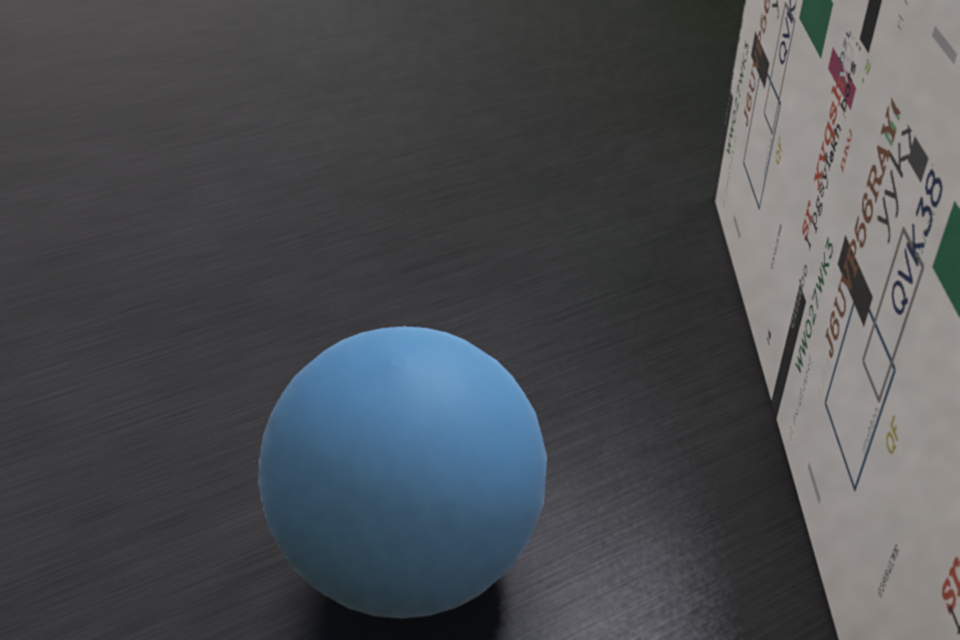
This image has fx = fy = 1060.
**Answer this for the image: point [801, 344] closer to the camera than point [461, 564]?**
no

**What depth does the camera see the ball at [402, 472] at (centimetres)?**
21.4cm

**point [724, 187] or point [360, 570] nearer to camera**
point [360, 570]

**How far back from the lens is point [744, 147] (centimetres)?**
35.6cm

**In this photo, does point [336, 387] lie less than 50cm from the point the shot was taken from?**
yes

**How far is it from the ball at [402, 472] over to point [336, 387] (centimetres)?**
2.4cm

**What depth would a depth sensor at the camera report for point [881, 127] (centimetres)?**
22.9cm

